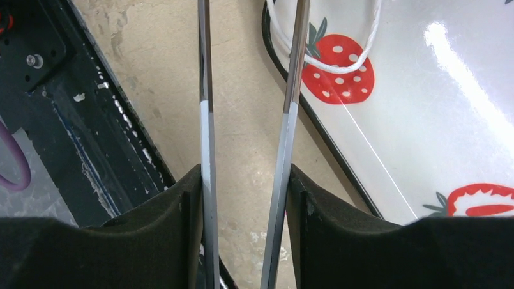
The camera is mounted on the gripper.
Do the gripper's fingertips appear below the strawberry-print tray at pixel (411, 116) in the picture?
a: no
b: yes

b

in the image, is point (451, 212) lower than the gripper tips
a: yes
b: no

a

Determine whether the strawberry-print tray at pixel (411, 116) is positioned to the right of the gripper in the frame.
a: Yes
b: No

a

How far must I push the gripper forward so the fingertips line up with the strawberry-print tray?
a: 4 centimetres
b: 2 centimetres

a

